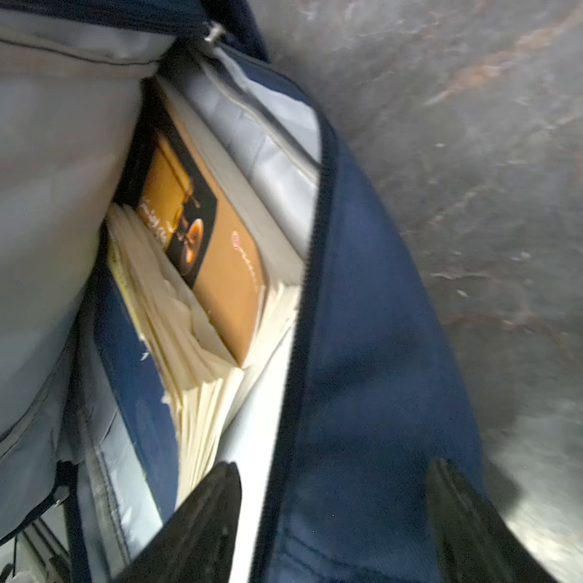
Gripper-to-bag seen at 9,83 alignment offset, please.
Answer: Left: 116 millimeters, then up: 97 millimeters.
